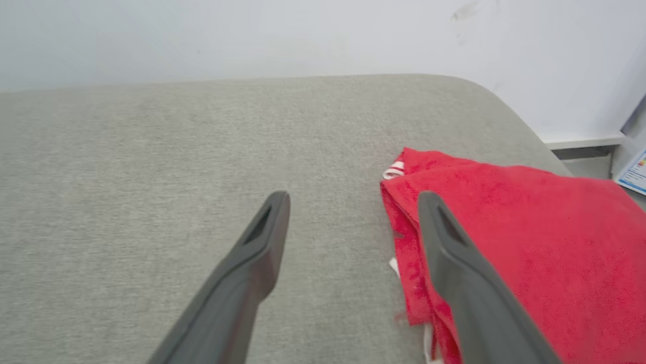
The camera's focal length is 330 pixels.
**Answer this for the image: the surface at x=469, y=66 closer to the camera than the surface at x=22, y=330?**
nope

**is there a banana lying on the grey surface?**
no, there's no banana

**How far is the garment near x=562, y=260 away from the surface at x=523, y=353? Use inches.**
6 inches

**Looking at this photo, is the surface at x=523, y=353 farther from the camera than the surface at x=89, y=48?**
nope

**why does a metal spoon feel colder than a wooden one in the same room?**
metal conducts heat away from your hand faster than wood does.

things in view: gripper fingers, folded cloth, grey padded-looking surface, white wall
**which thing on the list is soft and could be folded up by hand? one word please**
cloth

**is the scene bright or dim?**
it's bright and fairly evenly lit.

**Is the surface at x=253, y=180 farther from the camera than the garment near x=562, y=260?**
yep

